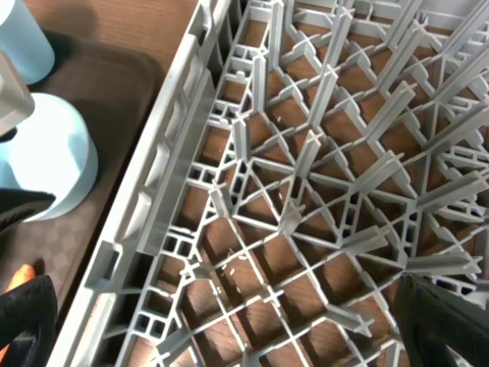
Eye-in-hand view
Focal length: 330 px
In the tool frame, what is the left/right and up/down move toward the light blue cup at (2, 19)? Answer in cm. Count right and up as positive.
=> [-19.3, +8.1]
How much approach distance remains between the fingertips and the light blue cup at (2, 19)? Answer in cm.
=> 23.8
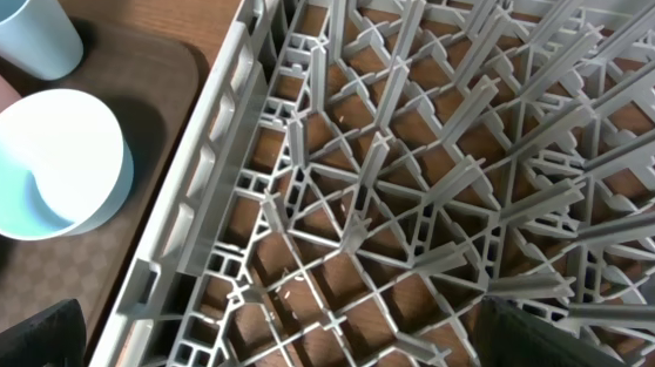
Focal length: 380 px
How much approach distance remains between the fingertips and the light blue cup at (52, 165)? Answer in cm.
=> 23.5
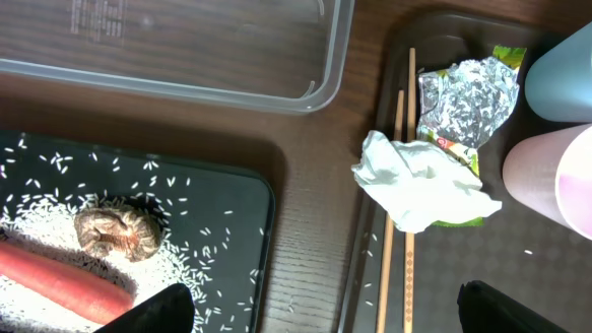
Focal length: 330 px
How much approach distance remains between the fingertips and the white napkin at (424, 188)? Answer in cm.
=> 14.8
